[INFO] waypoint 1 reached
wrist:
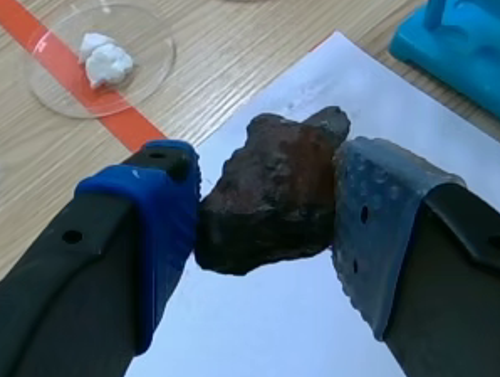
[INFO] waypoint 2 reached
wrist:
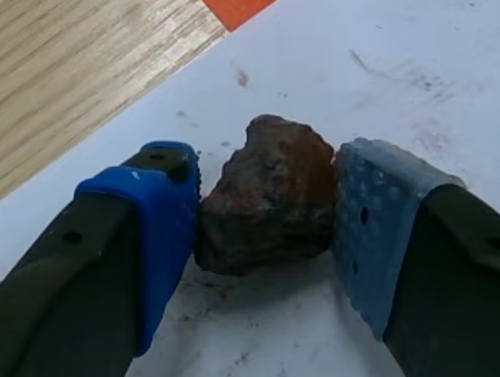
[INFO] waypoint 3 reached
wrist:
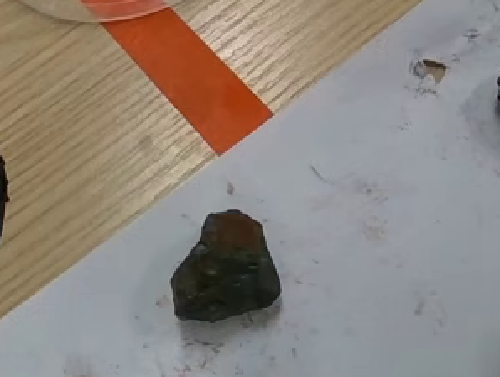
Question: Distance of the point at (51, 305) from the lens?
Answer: 16.4 centimeters

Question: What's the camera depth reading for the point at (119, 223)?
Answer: 17.3 centimeters

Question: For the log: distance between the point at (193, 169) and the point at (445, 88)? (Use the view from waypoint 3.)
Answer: 7.4 centimeters

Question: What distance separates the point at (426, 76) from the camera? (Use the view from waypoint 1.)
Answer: 36.6 centimeters

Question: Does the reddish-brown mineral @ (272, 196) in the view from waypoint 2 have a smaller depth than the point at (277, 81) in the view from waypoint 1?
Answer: yes

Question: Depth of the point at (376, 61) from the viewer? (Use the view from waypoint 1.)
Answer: 37.3 centimeters

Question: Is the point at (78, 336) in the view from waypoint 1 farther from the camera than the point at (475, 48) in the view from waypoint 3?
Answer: no

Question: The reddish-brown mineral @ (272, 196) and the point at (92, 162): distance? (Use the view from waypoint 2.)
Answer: 3.5 centimeters

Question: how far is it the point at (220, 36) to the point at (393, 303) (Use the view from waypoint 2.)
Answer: 6.2 centimeters

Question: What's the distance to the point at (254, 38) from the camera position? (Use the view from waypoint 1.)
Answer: 39.2 centimeters

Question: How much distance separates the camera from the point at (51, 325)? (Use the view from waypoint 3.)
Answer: 16.1 centimeters

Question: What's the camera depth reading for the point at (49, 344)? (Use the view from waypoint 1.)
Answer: 8.5 centimeters

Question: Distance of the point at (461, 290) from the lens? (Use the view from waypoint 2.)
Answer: 10.0 centimeters

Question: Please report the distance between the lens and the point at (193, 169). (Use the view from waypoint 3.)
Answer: 17.9 centimeters

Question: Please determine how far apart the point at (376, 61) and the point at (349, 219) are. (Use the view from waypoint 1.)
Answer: 24.7 centimeters

